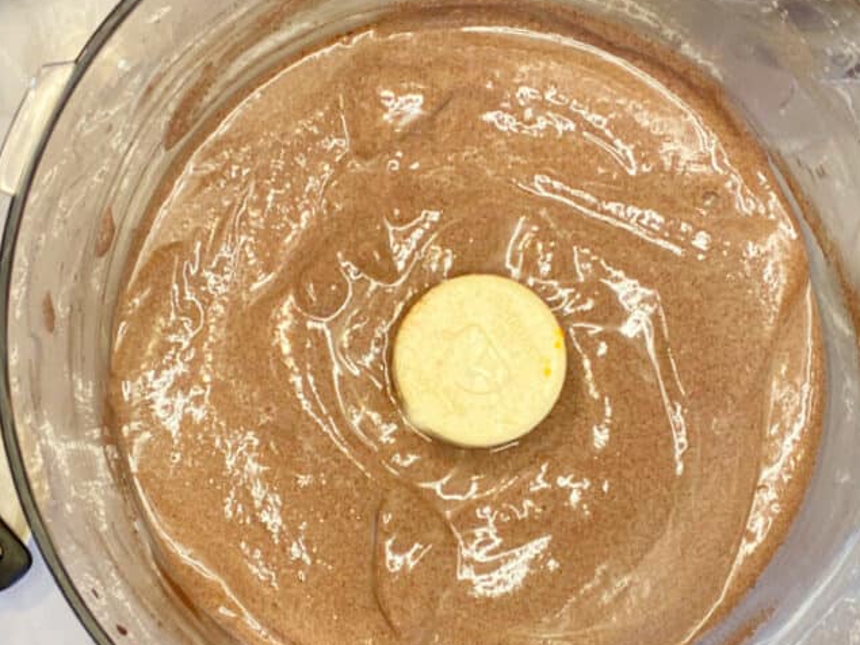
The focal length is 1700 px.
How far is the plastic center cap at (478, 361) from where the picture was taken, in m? approximately 0.396 metres
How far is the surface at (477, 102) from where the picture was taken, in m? approximately 0.408 metres
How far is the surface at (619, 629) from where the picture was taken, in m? approximately 0.410 metres
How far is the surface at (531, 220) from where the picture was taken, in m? approximately 0.405 metres
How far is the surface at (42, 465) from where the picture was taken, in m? approximately 0.383 metres
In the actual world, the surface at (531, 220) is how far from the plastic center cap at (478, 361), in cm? approximately 3.7 centimetres
